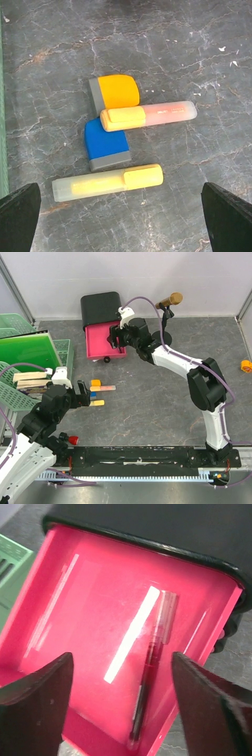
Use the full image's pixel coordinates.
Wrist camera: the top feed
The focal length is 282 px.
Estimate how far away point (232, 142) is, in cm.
34.7
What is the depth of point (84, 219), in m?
0.295
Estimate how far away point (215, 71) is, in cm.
36.0
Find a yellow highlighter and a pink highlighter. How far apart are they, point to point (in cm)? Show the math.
Yellow highlighter: at (108, 182), depth ≈ 29.2 cm
Pink highlighter: at (149, 115), depth ≈ 29.9 cm
Gap across the image ≈ 8.3 cm
Depth gap = 29.9 − 29.2 = 0.7 cm
Distance = √(gap across the image² + depth gap²) = √(8.3² + 0.7²) = 8.3 cm
